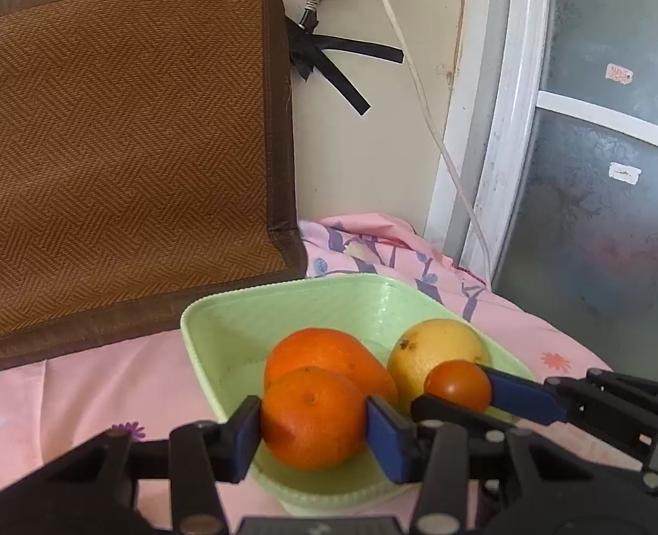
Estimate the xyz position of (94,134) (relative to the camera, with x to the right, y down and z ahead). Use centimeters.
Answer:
(-20.1, -12.2, 29.3)

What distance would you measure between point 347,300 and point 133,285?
19.5 cm

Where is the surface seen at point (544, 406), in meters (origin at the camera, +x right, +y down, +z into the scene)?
(0.097, 0.060, 0.153)

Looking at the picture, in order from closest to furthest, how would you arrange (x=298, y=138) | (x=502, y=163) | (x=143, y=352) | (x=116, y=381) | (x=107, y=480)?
1. (x=107, y=480)
2. (x=116, y=381)
3. (x=143, y=352)
4. (x=298, y=138)
5. (x=502, y=163)

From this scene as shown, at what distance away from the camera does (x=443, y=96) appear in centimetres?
52.8

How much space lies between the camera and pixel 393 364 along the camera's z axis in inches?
8.87

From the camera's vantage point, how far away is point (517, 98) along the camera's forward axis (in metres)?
0.45

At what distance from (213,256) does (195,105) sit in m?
0.15

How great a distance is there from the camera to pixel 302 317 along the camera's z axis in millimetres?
291

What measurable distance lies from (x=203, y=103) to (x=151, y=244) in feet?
0.47

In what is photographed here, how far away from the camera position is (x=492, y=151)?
520 mm

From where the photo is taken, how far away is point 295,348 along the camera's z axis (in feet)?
0.64

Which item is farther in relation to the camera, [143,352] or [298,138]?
[298,138]

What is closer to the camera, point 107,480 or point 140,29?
point 107,480

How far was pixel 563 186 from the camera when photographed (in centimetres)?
43.3

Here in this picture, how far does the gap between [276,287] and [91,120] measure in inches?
8.69

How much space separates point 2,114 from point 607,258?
0.64 meters

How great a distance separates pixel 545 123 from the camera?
1.434 ft

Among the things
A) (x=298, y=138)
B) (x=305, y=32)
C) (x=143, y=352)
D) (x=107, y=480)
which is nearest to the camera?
(x=107, y=480)

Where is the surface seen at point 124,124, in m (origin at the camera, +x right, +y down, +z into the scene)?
(-0.177, -0.130, 0.306)

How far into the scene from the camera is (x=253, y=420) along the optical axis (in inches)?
4.87

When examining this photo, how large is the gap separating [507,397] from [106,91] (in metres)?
0.37
